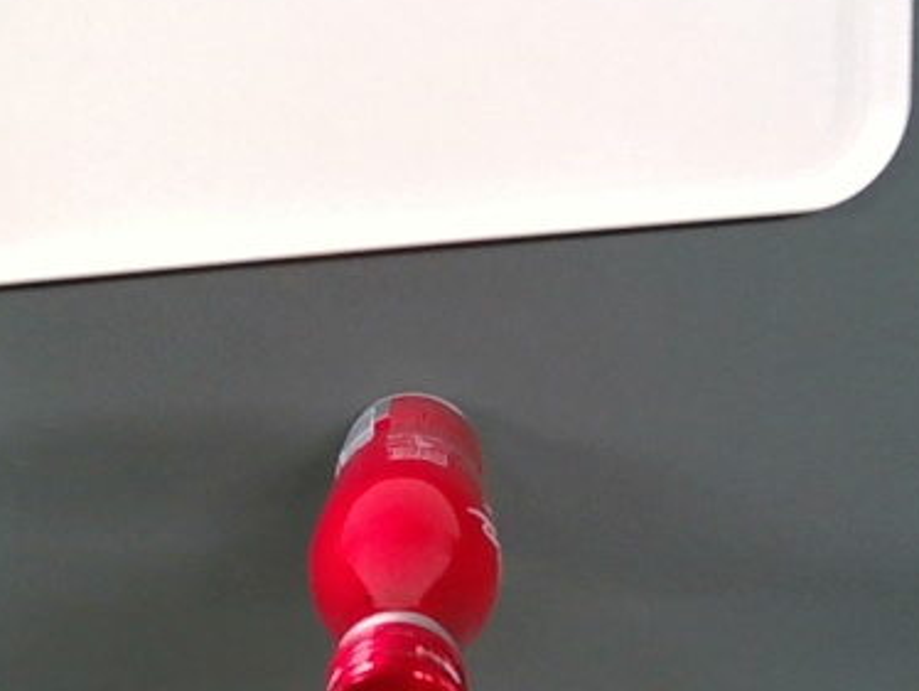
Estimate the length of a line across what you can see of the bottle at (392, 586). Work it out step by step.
Actual size ≈ 4.6 cm
Opposite edges: (313, 586), (497, 586)
Size in the image = 497 - 313 = 184 px
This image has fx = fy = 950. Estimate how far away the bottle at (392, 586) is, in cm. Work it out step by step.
Depth = focal length * actual size / size in the image = 950 * 4.6 / 184 = 23.8 cm
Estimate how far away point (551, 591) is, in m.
0.366
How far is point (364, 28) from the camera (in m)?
0.319
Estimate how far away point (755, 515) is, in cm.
35.9
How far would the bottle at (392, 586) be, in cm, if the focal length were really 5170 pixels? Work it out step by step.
Depth = focal length * actual size / size in the image = 5170 * 4.6 / 184 = 129.2 cm
